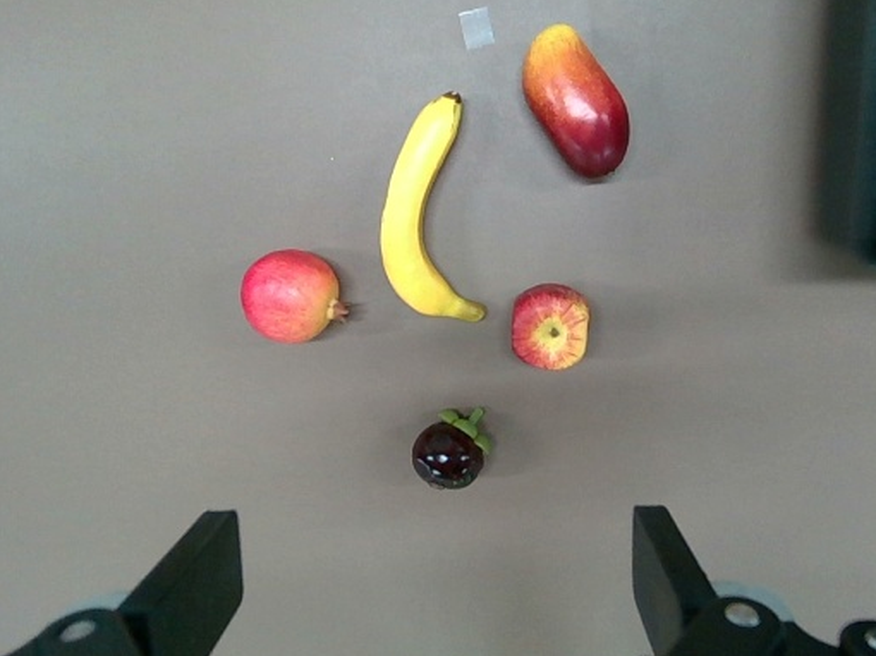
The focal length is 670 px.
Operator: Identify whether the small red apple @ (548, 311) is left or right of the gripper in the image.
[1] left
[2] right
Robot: 2
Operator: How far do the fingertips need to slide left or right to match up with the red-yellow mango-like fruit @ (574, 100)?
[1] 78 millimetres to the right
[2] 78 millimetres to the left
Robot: 1
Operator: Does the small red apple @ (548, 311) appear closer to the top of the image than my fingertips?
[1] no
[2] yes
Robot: 2
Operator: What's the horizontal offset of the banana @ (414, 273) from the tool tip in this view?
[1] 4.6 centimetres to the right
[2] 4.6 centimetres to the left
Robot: 2
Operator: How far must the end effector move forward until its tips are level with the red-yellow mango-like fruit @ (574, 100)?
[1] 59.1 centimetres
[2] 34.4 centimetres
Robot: 2
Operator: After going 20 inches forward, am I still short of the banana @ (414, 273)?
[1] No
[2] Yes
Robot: 1
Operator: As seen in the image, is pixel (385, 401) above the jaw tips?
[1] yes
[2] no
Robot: 1
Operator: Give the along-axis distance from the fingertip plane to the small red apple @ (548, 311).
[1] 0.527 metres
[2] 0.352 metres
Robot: 2
